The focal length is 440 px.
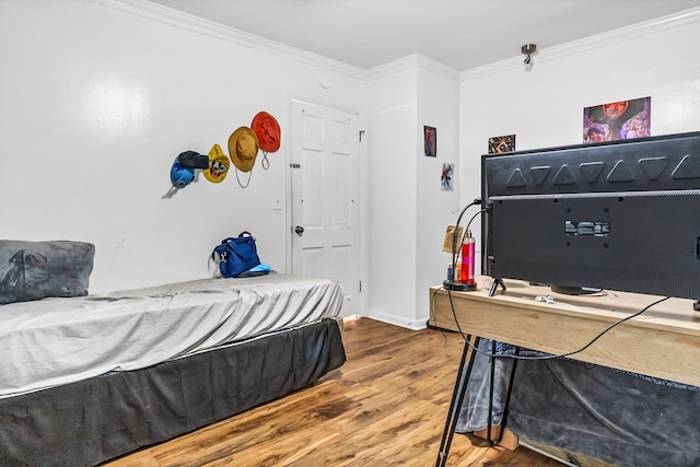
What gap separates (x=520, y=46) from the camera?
149 inches

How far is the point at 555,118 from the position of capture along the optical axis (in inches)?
153

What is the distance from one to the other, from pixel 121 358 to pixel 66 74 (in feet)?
5.97

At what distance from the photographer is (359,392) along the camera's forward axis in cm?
268

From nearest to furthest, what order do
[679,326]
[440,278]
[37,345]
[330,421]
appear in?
[679,326] → [37,345] → [330,421] → [440,278]

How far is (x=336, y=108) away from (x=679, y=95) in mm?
2757

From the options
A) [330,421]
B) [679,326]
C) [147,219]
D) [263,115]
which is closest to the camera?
[679,326]

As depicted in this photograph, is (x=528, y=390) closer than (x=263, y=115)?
Yes

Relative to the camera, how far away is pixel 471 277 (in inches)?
62.5

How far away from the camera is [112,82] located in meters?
2.85

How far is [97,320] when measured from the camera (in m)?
1.96

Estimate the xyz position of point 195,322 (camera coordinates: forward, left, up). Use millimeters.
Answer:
(2256, 802, -459)

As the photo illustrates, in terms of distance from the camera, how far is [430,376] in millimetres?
2926

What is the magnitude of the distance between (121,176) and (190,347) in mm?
1367

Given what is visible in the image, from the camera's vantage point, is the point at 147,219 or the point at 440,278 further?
the point at 440,278

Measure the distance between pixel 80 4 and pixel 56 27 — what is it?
0.72 feet

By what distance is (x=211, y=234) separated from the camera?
3342 mm

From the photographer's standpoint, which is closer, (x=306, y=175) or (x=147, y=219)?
(x=147, y=219)

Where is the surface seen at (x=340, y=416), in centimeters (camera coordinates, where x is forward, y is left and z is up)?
(238, 5, -100)

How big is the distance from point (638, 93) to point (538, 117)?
0.78m

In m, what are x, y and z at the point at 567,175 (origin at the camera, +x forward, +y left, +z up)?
(1.27, -0.63, 0.17)

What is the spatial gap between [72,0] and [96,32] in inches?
8.0

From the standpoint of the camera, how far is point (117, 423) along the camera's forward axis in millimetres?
1961
